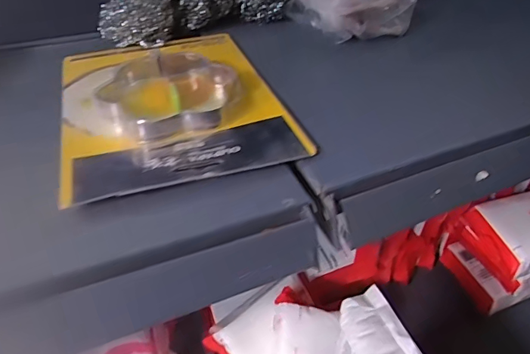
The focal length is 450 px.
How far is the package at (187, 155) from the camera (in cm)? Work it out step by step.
Edge pixels: (58, 203), (318, 147)
Real size: about 18.8 cm
Size in the image = sqrt((318 - 58)^2 + (203 - 147)^2) = 266 px
Distance from the camera = focal length * real size / size in the image = 450 * 18.8 / 266 = 31.8 cm
